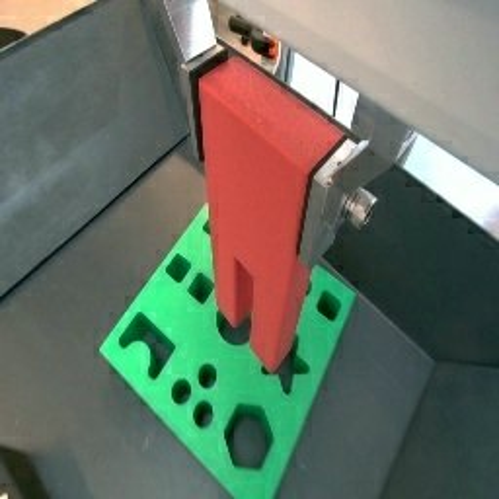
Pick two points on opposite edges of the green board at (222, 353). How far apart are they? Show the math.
Physical size: about 23.5 cm
Edge pixels: (130, 304), (311, 400)
Size in pixels = sqrt((311 - 130)^2 + (400 - 304)^2) = 205 px
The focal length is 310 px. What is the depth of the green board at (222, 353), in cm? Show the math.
Distance from the camera = focal length * physical size / size in pixels = 310 * 23.5 / 205 = 35.5 cm
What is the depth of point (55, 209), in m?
0.464
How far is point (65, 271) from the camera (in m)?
0.456
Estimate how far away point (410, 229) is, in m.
0.372
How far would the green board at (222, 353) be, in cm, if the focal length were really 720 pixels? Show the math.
Distance from the camera = focal length * physical size / size in pixels = 720 * 23.5 / 205 = 82.5 cm
